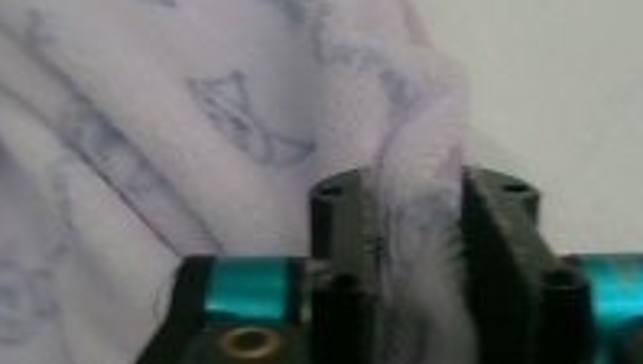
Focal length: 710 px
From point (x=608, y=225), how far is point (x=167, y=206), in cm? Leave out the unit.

9.6

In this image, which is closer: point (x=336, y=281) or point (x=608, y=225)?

point (x=336, y=281)

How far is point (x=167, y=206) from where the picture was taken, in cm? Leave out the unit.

13.1

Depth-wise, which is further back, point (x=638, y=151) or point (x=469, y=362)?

point (x=638, y=151)

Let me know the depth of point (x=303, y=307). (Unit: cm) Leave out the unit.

8.0

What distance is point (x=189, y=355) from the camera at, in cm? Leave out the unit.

6.9

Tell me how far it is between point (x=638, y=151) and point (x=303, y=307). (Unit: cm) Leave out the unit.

11.7

